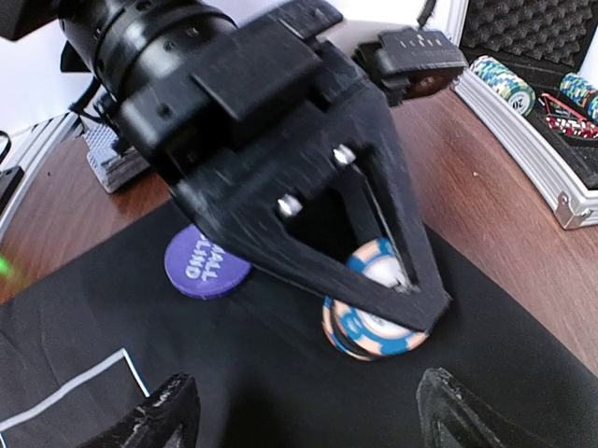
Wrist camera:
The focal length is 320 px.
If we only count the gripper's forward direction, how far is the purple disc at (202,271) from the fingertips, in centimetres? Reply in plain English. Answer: The axial distance from the jaws to the purple disc at (202,271) is 6.1 cm.
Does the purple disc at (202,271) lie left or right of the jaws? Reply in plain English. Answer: In the photo, the purple disc at (202,271) is found to the left of the gripper.
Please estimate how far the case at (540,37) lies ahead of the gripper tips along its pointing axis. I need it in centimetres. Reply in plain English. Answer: Projected onto the approach axis, the distance from the fingertips to the case at (540,37) comes to 24.9 cm.
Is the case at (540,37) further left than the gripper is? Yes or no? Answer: no
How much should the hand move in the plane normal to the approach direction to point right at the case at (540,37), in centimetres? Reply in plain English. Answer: To line the gripper up with the case at (540,37) in its own frame, it should move 27.1 cm to the right and 18.3 cm up.
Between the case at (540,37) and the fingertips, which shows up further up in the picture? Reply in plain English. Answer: In the picture, the case at (540,37) appears further up.
